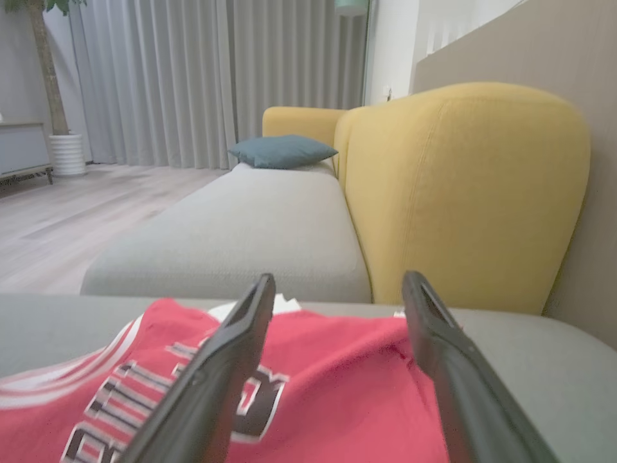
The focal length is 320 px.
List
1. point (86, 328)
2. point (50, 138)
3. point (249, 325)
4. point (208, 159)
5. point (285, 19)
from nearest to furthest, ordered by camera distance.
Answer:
point (249, 325) < point (86, 328) < point (50, 138) < point (285, 19) < point (208, 159)

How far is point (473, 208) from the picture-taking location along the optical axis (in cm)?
46.8

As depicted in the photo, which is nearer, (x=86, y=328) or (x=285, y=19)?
(x=86, y=328)

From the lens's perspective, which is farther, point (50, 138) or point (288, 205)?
point (50, 138)

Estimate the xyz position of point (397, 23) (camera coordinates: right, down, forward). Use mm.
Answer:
(548, -1278, 1990)

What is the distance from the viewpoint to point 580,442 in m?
0.221

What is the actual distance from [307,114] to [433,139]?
2432 mm

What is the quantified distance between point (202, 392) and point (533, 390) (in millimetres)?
339

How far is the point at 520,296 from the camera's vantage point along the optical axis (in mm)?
514

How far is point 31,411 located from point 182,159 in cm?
383.6

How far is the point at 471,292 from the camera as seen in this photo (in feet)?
1.678

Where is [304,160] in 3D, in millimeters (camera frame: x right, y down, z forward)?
(-19, -370, 1705)

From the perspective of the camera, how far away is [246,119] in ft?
11.818

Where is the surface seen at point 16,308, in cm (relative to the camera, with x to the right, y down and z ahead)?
(-36.1, 9.5, 40.2)

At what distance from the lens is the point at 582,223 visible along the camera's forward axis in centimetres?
49.2

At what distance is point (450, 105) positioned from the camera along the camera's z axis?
0.464 metres

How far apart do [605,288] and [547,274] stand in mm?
81

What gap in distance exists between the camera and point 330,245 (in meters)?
0.703

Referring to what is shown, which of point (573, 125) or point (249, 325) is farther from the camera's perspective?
point (573, 125)

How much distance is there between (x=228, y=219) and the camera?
78.3cm

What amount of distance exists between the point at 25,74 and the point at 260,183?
9.824 feet

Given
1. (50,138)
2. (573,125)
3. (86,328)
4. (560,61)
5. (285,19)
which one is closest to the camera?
(86,328)

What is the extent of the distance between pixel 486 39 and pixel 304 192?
2.310 ft
